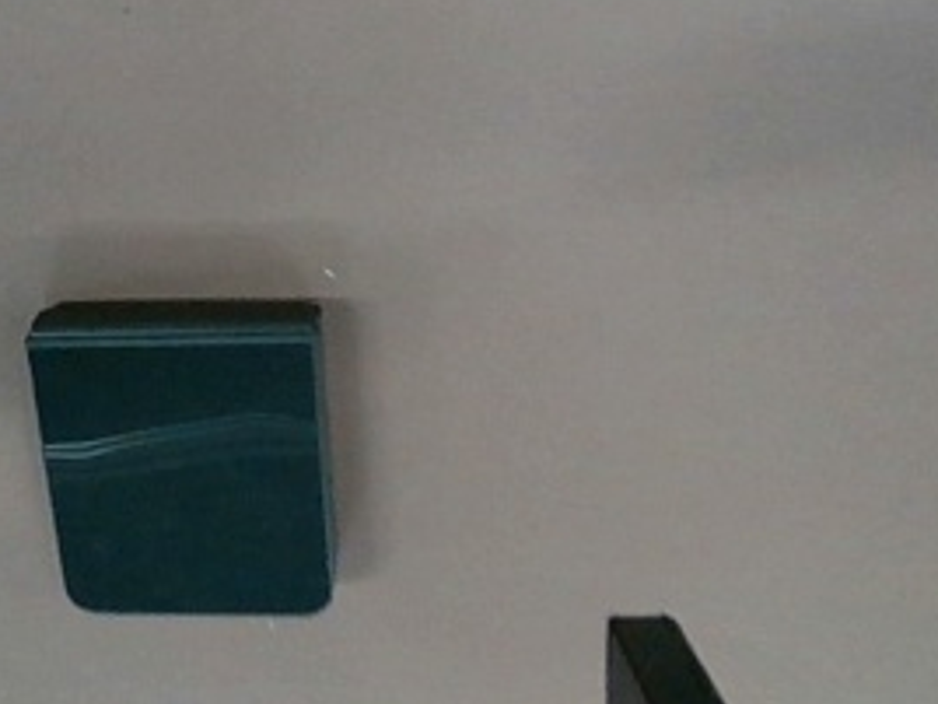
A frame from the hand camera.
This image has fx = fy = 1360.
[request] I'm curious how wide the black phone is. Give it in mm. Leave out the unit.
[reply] 72
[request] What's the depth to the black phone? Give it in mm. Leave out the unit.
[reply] 331
